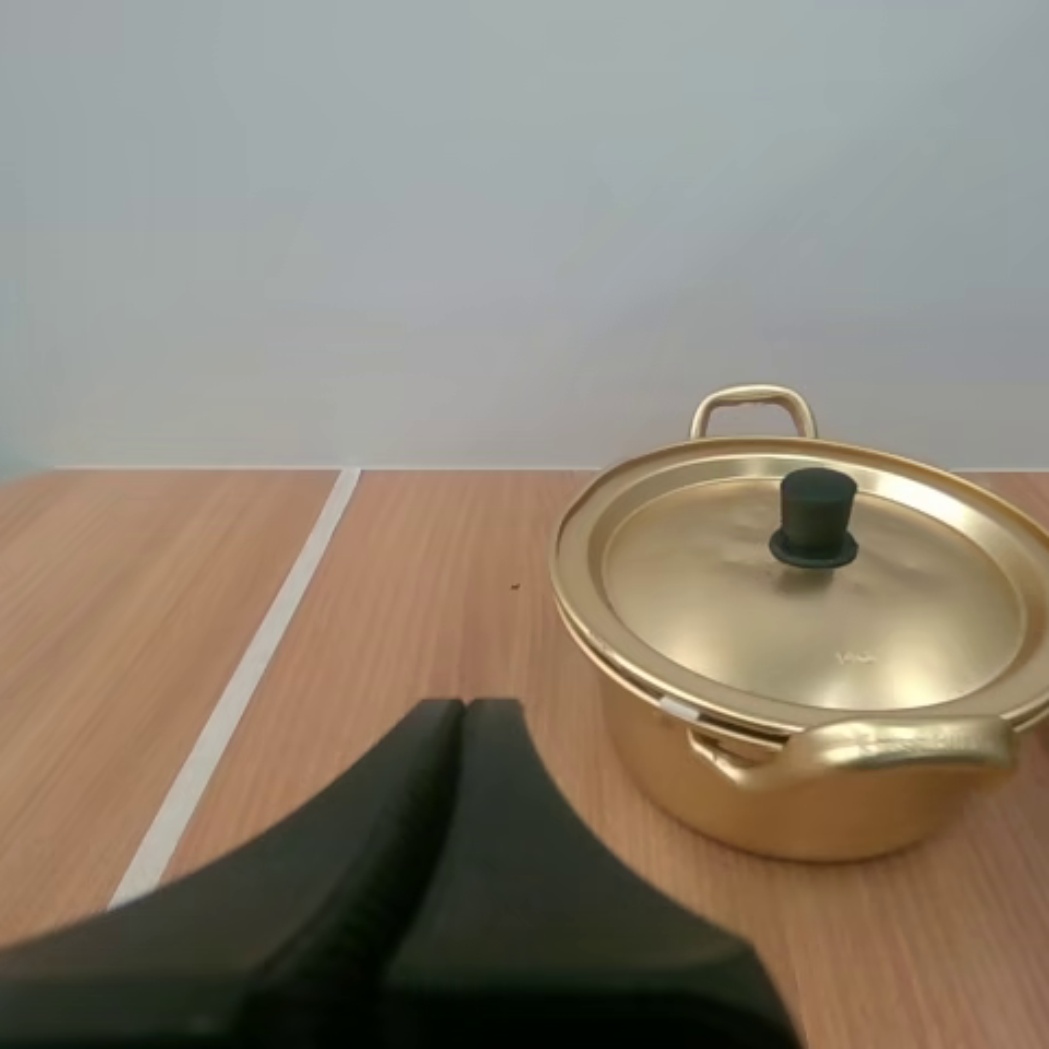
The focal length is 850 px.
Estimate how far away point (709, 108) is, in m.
0.395
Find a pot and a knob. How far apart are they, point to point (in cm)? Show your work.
Pot: pixel (822, 645), depth ≈ 24.2 cm
Knob: pixel (814, 516), depth ≈ 26.3 cm
Difference in the image plane ≈ 3.7 cm
Depth difference = 26.3 − 24.2 = 2.1 cm
Straight-line distance = √(difference in the image plane² + depth difference²) = √(3.7² + 2.1²) = 4.3 cm
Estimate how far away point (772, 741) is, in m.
0.214
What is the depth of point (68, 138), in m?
0.414
